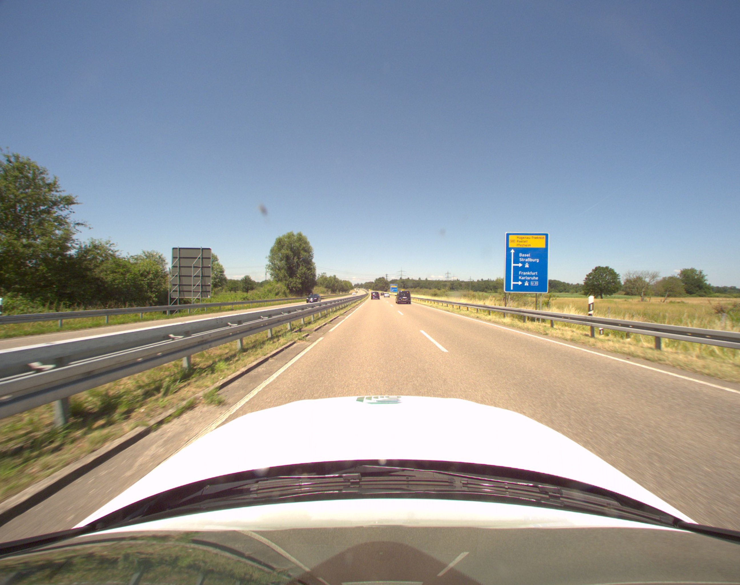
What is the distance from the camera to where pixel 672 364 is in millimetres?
5619

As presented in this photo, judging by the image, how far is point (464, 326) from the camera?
1212cm

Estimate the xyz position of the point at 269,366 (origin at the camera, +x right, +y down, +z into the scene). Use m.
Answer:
(-2.17, 1.53, 5.66)

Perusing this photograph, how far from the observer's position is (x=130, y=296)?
64.4 feet

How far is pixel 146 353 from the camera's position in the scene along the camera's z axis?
374cm

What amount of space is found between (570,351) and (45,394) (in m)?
9.20

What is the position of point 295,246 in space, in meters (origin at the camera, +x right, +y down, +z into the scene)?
(-17.04, -9.40, 59.03)

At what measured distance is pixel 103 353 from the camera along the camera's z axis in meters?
3.88

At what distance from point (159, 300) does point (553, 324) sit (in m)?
28.6

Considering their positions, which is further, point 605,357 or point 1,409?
point 605,357

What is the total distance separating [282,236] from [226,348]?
59.7 meters

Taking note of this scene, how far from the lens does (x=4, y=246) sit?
524 inches

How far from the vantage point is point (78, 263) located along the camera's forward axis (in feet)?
55.6

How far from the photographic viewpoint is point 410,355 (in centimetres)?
662

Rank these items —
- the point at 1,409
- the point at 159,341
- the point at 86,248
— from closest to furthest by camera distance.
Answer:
the point at 1,409
the point at 159,341
the point at 86,248

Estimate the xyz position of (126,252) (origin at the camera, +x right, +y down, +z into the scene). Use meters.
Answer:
(-16.93, -2.58, 18.85)

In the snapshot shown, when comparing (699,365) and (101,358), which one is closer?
(101,358)

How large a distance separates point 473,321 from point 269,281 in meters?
47.1

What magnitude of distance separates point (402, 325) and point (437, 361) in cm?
658

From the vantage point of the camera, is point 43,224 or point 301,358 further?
point 43,224

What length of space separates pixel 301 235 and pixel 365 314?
4721 centimetres

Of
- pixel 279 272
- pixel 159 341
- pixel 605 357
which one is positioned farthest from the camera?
pixel 279 272

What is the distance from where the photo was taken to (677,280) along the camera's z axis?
79.0 metres
